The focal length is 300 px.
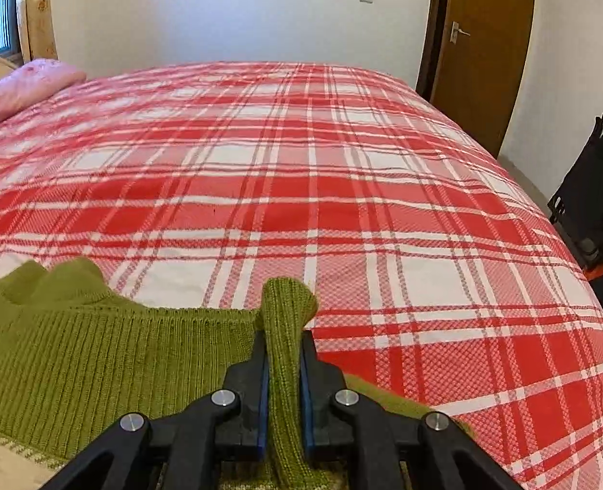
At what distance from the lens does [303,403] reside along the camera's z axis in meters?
0.08

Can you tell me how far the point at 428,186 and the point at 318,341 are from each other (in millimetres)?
200

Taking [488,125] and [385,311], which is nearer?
[385,311]

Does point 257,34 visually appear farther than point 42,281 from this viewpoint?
Yes

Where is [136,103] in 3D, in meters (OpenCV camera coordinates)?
(-0.315, -0.283, 0.467)

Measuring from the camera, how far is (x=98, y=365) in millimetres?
101

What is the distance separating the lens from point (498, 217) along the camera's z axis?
0.788 ft

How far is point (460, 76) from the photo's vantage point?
1582 mm

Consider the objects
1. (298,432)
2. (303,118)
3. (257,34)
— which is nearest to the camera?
(298,432)

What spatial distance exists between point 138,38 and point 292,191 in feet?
6.90

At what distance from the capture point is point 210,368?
0.11m

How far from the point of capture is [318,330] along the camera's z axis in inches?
5.72

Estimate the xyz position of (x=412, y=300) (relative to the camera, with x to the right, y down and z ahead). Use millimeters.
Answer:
(65, 31, 163)

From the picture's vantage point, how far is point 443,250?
0.20 metres

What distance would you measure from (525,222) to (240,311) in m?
0.29

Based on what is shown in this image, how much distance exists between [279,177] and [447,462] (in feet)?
0.78

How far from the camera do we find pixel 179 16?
1.38 m

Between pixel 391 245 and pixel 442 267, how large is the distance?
0.04 m

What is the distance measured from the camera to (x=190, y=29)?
145.9 cm

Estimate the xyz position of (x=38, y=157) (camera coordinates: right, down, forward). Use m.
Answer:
(-0.383, -0.140, 0.296)

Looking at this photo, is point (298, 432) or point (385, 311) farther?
point (385, 311)

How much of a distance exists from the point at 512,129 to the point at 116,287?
8.905ft

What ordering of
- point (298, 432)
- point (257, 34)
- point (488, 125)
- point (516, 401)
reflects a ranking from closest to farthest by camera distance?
1. point (298, 432)
2. point (516, 401)
3. point (257, 34)
4. point (488, 125)
